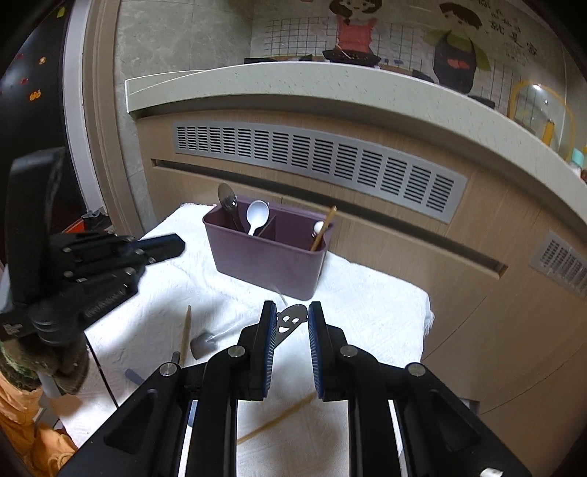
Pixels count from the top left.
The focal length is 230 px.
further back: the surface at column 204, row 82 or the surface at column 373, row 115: the surface at column 204, row 82
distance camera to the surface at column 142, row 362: 237 millimeters
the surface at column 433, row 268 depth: 339 millimeters
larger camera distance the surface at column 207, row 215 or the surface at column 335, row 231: the surface at column 335, row 231
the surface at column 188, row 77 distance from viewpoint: 305 millimeters
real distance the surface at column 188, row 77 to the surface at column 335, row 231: 418 millimeters
